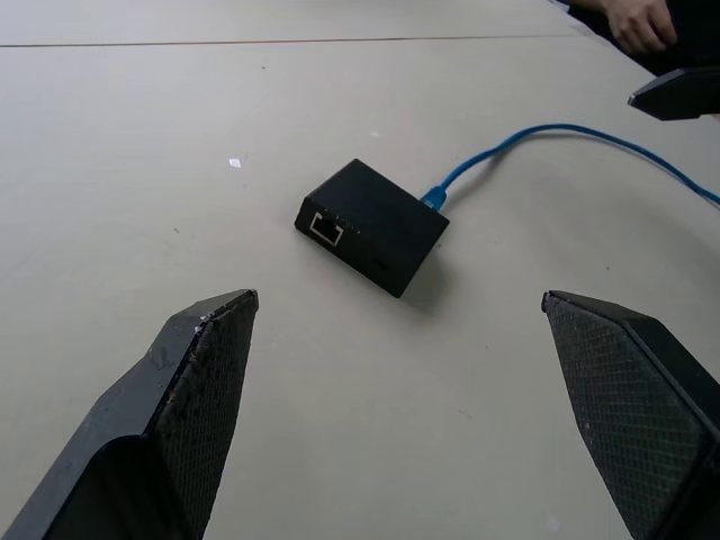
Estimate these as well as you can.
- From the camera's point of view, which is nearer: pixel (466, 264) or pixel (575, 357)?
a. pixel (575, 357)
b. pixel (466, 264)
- a
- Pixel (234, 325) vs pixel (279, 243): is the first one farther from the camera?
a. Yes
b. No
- b
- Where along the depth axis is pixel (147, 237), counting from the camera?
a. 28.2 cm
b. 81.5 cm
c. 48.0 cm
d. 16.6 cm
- d
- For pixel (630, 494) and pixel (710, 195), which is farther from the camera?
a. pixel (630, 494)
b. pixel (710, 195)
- b
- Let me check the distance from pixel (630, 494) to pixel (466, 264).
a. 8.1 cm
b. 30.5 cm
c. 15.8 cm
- c
